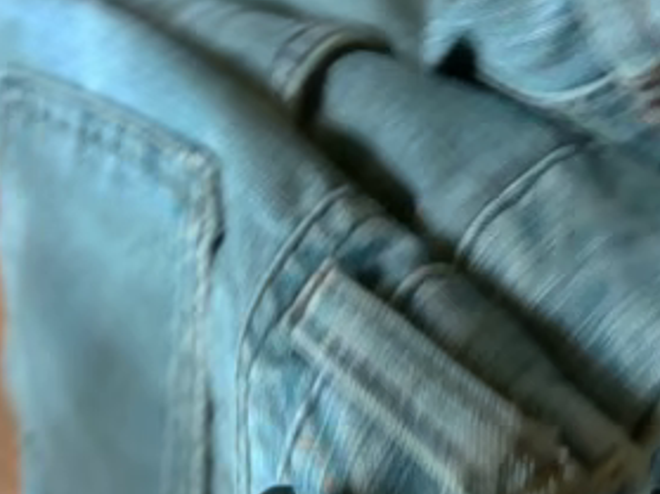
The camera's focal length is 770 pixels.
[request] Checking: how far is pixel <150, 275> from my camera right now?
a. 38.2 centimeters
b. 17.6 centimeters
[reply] b. 17.6 centimeters
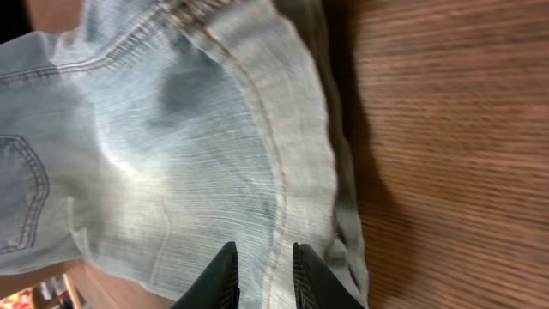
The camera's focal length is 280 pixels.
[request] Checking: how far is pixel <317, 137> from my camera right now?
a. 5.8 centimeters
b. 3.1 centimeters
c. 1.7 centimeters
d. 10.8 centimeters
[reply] d. 10.8 centimeters
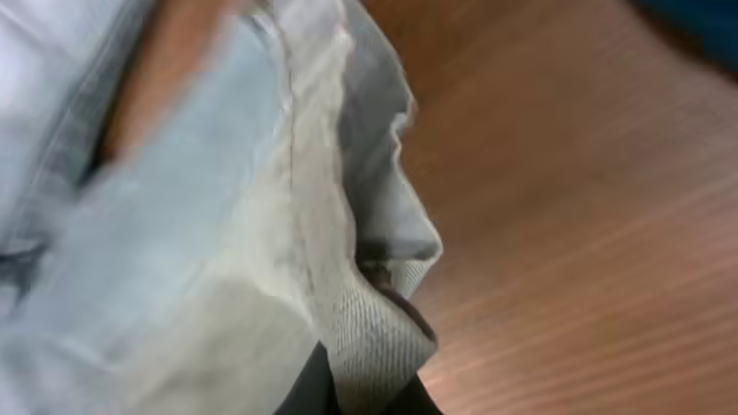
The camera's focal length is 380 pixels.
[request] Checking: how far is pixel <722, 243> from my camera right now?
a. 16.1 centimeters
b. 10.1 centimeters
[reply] a. 16.1 centimeters
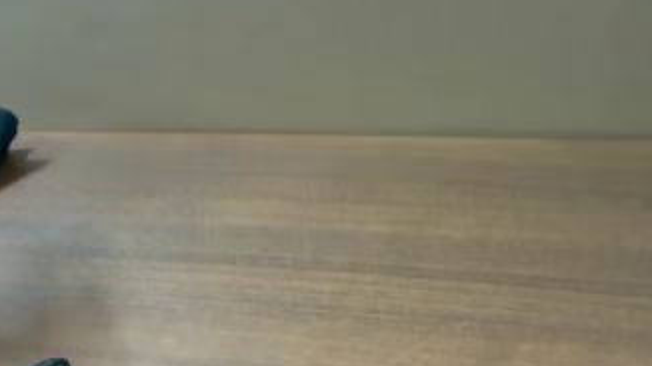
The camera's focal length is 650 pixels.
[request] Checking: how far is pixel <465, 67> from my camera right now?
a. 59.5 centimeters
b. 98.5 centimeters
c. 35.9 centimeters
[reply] a. 59.5 centimeters
